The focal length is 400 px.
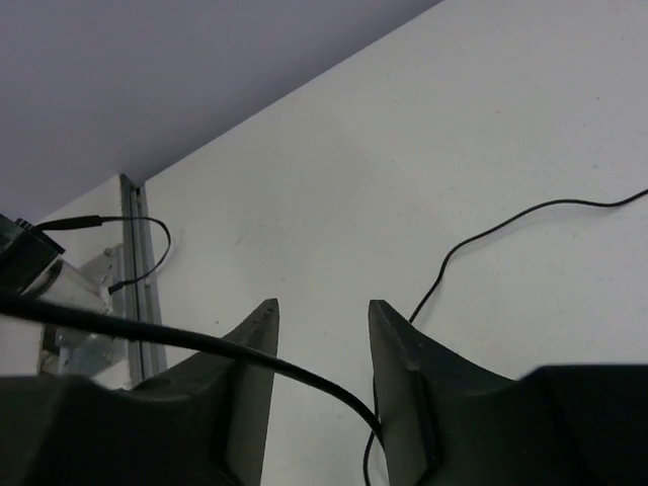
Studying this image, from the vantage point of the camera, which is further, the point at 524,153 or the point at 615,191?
the point at 524,153

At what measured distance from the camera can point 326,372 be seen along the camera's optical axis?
1.113 feet

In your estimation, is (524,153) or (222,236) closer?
(524,153)

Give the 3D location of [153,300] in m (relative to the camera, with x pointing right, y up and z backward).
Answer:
(-0.210, -0.065, -0.475)

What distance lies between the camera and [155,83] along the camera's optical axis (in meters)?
0.623

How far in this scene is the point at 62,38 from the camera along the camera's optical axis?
0.547 metres

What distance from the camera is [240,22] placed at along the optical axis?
24.22 inches

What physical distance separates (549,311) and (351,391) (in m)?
0.167

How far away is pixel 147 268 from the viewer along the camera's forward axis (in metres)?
0.515

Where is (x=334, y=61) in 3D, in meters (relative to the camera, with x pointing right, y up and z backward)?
(0.010, 0.329, -0.706)

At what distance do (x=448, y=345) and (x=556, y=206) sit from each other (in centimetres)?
16.6

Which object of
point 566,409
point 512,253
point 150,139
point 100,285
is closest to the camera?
point 566,409

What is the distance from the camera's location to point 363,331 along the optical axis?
1.149ft

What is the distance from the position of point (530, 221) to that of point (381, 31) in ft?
1.661

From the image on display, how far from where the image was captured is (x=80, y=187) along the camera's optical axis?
68.2 centimetres

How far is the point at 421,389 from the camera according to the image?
7.0cm
